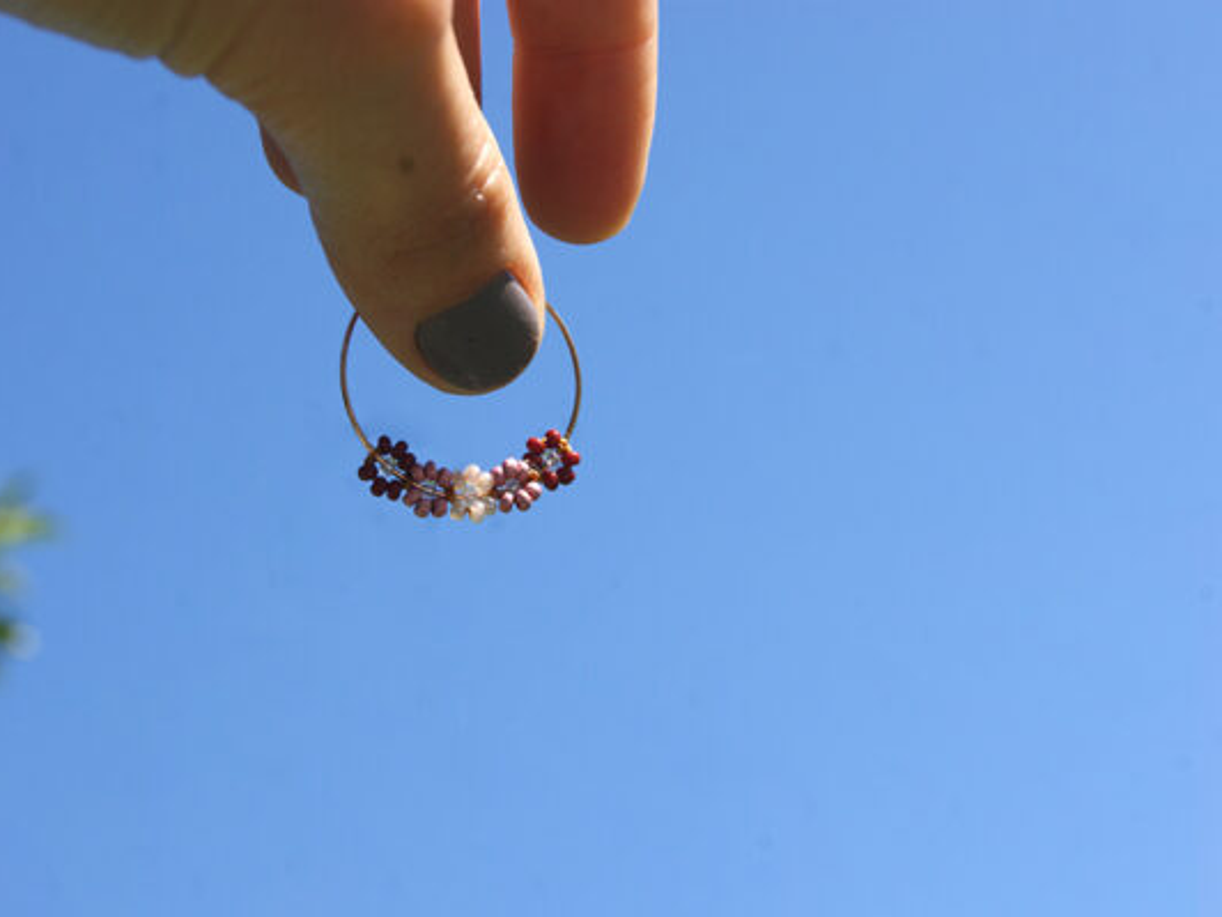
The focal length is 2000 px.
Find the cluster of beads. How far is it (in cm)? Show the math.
Pixel: (469, 481)
Opposite edges: (361, 479), (575, 474)
Apparent span = √((575 − 361)² + (479 − 474)²) = 214 px
Physical span ≈ 2.3 cm
Depth = focal length × physical span / apparent span = 2000 × 2.3 / 214 = 21.5 cm
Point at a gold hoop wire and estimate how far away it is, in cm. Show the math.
Pixel: (554, 318)
Opposite edges: (343, 384), (579, 368)
Apparent span = √((579 − 343)² + (384 − 368)²) = 237 px
Physical span ≈ 2.6 cm
Depth = focal length × physical span / apparent span = 2000 × 2.6 / 237 = 21.9 cm
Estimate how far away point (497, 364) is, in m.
0.179
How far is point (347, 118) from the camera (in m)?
0.162
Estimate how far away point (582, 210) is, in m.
0.207
